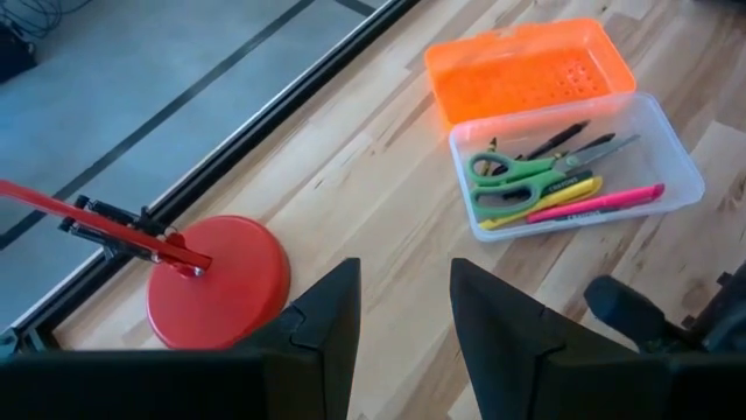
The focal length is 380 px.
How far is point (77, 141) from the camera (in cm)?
182.5
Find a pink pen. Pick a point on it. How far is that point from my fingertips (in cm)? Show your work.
Where the fingertips would meet: pixel (410, 278), depth ≈ 11.0 cm
Pink pen: pixel (633, 197), depth ≈ 37.3 cm
Forward = object depth - fingertip depth = 37.3 - 11.0 = 26.3 cm
Right of the fingertips ≈ 24.7 cm
Down from the fingertips ≈ -3.4 cm
Total distance = sqrt(forward^2 + right^2 + down^2) = sqrt(26.3^2 + 24.7^2 + (-3.4)^2) = 36.2 cm
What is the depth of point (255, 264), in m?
0.382
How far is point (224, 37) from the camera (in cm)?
202.3
